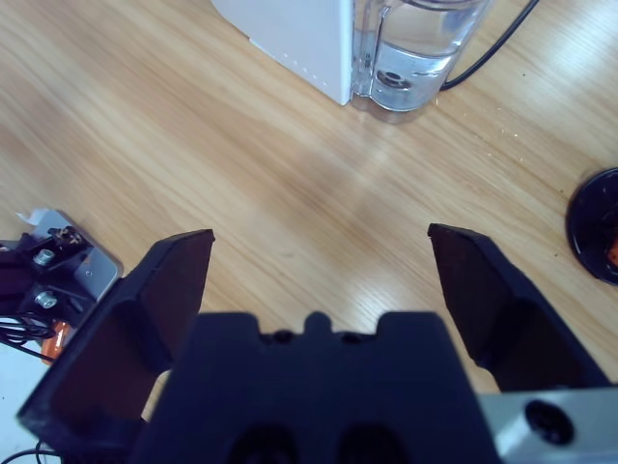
(1) In terms of distance to the camera, which is greater: the point at (238,30) or the point at (600,254)?
Solution: The point at (238,30), by depth.
(2) Roughly how far is the point at (238,30) from the point at (600,254) in the actual scene?
Solution: My estimate is 41.9 centimeters.
(3) The point at (222,262) — depth?
Solution: Around 29.4 centimeters.
(4) Is the distance from the camera to the point at (519,360) smaller than the distance from the camera to the point at (360,117)? True or false?
Solution: True.
(5) Please report the distance between the lens and the point at (358,104).
Solution: 28.1 centimeters, roughly.
(6) Distance of the point at (14,94) from the lens?
Solution: I'd say 32.5 centimeters.
(7) Calculate the distance from the point at (519,360) to the point at (358,104).
Solution: That's roughly 26.7 centimeters.
(8) Determine the distance from the point at (222,262) to the point at (14,94).
Solution: That's roughly 33.5 centimeters.
